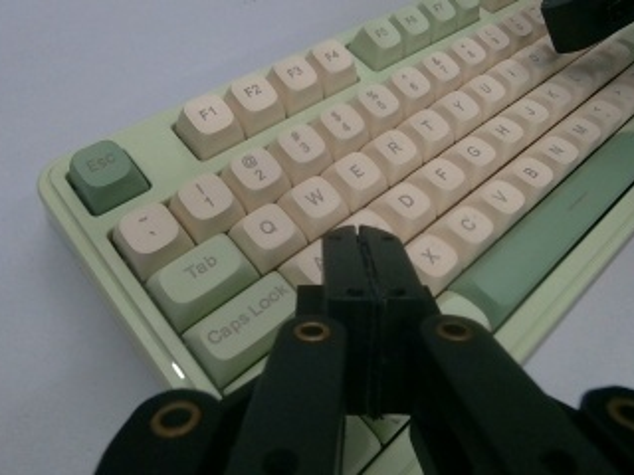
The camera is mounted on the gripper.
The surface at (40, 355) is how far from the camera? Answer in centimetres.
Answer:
About 13cm.
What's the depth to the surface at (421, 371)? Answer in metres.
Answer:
About 0.07m.
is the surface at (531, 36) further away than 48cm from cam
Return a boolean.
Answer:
False
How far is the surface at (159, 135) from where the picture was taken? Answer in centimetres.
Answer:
About 15cm.
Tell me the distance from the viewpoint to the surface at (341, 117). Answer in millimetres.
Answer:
About 154mm.
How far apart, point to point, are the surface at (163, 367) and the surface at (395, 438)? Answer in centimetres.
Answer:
About 6cm.
